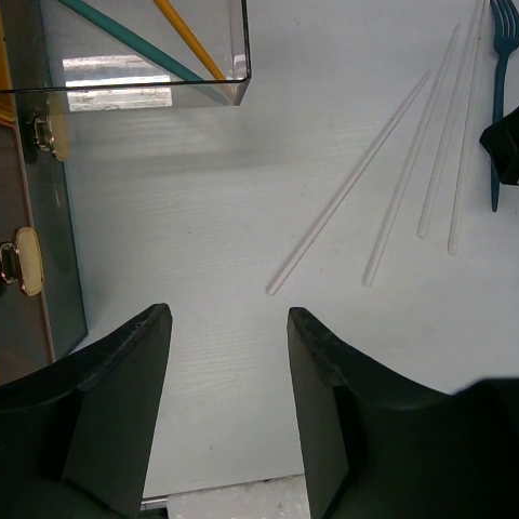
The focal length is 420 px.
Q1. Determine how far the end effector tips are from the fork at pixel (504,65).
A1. About 35.8 centimeters from the fork at pixel (504,65).

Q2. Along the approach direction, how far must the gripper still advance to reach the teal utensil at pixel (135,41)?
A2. Around 18.2 centimeters forward.

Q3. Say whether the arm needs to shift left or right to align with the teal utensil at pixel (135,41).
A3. Going by the photo, left.

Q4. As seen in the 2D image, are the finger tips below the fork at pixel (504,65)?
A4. Yes.

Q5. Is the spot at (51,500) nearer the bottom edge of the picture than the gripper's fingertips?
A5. Yes.

